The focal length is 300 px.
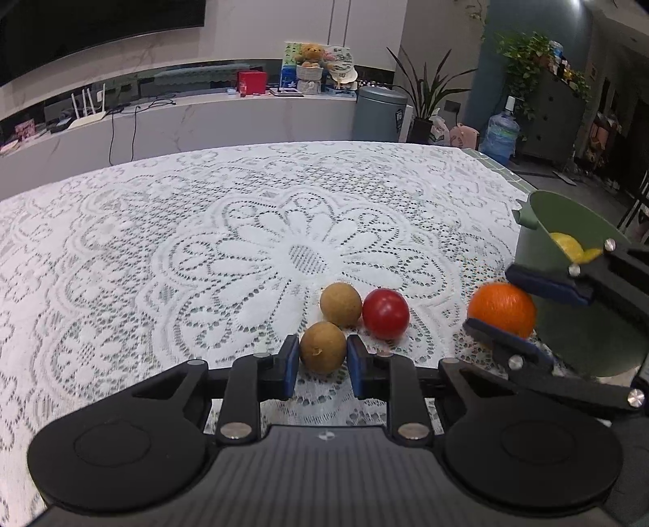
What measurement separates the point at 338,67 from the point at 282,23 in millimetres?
417

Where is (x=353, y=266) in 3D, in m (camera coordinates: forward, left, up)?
(0.240, -0.022, 0.003)

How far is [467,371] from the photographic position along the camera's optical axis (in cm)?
8.7

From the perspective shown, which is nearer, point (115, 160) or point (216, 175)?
point (216, 175)

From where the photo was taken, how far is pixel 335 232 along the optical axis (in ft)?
0.899

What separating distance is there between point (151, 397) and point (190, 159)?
39.0 cm

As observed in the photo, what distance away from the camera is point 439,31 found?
1.481 m

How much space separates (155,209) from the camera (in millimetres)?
275

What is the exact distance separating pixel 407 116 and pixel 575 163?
283.5cm

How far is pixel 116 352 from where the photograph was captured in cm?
15.3

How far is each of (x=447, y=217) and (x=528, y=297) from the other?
0.629 ft

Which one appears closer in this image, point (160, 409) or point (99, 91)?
point (160, 409)

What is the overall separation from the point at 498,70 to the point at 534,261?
104.49 inches

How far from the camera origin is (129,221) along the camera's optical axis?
25.4cm

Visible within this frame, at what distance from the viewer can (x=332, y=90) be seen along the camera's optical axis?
1.496 meters

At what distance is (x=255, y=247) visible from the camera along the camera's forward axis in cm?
24.5

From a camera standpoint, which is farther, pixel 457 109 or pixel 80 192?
pixel 457 109

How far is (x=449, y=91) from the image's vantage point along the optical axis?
1.516 m

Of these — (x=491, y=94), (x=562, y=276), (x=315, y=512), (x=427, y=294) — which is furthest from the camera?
(x=491, y=94)

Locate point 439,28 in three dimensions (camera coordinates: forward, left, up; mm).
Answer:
(1467, -784, 1658)

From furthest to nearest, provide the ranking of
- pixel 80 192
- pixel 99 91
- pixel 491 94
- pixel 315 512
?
pixel 491 94, pixel 99 91, pixel 80 192, pixel 315 512

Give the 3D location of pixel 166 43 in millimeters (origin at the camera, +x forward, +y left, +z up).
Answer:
(1044, 803, 1145)

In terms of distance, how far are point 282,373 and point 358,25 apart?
1945 millimetres
